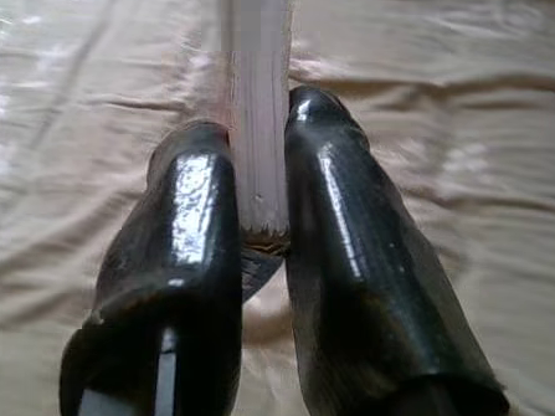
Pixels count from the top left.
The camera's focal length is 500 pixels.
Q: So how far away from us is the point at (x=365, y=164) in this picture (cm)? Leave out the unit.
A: 7.0
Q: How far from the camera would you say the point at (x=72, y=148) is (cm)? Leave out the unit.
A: 51.2
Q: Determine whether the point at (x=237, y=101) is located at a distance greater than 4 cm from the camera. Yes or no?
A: yes
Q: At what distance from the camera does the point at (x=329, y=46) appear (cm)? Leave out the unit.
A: 61.8
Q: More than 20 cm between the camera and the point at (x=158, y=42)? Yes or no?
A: yes
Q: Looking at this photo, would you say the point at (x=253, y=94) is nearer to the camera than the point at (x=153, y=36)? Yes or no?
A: yes
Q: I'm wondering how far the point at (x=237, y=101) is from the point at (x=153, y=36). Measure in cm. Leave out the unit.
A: 61.4
